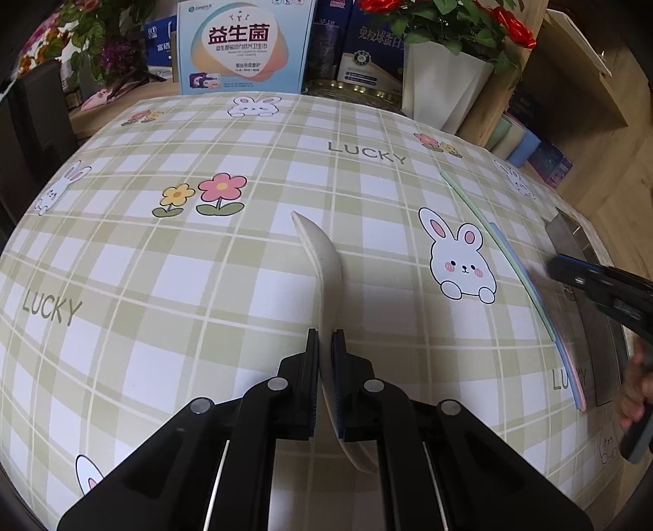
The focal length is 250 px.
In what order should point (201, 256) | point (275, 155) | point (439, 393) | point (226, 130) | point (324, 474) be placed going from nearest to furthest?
point (324, 474)
point (439, 393)
point (201, 256)
point (275, 155)
point (226, 130)

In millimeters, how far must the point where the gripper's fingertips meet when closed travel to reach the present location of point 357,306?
30

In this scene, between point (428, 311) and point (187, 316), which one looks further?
point (428, 311)

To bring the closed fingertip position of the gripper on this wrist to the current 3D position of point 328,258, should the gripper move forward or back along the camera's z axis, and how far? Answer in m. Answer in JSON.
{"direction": "forward", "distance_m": 0.027}

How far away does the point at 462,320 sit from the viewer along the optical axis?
0.155m

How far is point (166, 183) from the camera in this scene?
0.181 m

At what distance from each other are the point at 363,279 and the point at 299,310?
46mm

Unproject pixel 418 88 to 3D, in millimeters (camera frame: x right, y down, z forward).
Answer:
(167, -328, 339)

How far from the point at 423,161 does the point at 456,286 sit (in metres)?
0.180

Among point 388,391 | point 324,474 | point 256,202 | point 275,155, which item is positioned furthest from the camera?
point 275,155

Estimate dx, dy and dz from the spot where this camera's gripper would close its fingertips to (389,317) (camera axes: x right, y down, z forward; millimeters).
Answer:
(39, -7, 17)

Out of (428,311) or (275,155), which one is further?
(275,155)

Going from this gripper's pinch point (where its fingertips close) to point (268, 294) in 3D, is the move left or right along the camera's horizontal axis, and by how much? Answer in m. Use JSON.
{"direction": "left", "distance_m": 0.032}

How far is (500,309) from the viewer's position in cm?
16.6

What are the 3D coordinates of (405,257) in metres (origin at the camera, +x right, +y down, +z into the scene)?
(0.059, -0.010, 0.176)

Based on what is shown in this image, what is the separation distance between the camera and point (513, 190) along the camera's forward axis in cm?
30.3

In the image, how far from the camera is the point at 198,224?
6.38 inches

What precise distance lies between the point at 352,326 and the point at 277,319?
43 millimetres

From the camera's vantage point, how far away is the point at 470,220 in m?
0.222

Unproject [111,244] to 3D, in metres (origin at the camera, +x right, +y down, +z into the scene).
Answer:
(-0.162, -0.020, 0.139)

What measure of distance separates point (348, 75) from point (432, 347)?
658mm

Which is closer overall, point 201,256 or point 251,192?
point 201,256

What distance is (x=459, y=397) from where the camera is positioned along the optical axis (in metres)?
0.124

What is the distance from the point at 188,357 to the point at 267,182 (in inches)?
5.84

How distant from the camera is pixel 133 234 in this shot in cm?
14.7

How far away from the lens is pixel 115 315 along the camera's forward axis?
0.114 metres

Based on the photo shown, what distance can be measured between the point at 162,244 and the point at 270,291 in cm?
8.7
